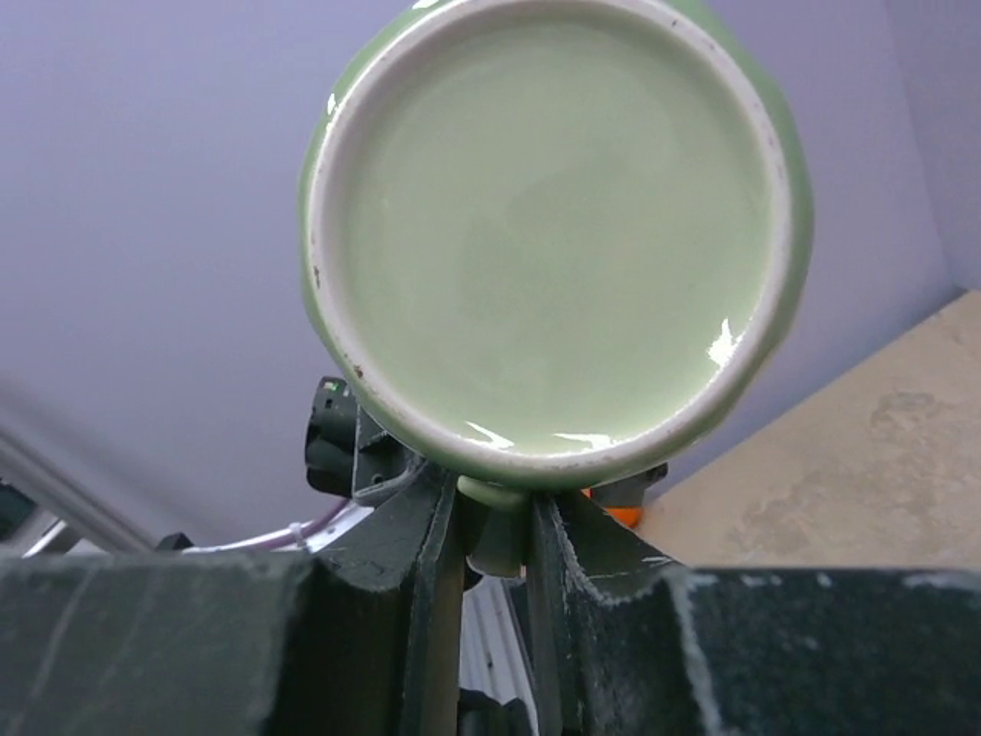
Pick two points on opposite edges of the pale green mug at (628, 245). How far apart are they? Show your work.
Physical size: about 7.3 cm
Endpoints: (302, 245), (810, 245)
Size in the image = 810 - 302 = 508 px
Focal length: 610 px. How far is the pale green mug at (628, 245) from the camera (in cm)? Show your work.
Distance from the camera = focal length * physical size / size in the image = 610 * 7.3 / 508 = 8.8 cm
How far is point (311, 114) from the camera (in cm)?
58.0
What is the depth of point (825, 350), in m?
0.812
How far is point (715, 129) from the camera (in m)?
0.083
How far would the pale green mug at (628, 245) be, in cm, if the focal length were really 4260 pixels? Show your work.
Distance from the camera = focal length * physical size / size in the image = 4260 * 7.3 / 508 = 61.2 cm
